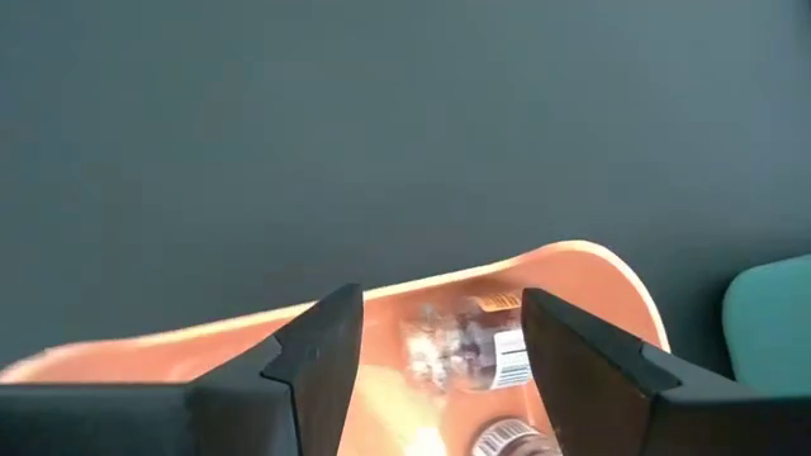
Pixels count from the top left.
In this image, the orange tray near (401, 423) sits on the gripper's left.
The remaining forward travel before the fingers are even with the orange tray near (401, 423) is 52 mm.
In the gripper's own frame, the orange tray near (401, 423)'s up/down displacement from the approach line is 97 mm down.
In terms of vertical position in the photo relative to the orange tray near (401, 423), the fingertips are further up.
